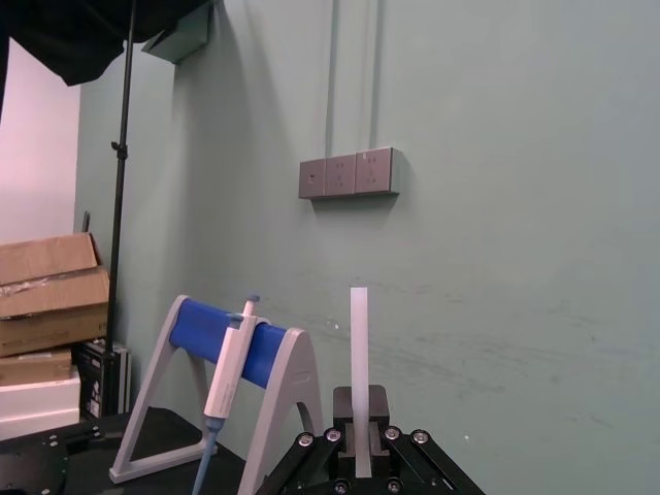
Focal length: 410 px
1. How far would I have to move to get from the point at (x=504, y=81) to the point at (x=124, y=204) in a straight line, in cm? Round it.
Approx. 165 cm.
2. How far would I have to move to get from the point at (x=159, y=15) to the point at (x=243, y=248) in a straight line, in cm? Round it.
Approx. 68 cm.
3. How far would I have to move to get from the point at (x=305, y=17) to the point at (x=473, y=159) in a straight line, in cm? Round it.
Approx. 62 cm.
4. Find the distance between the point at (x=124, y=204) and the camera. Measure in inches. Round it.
Approx. 71 in.
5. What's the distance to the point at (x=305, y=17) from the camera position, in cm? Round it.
Approx. 102 cm.
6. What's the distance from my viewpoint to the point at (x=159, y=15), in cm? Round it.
Approx. 111 cm.
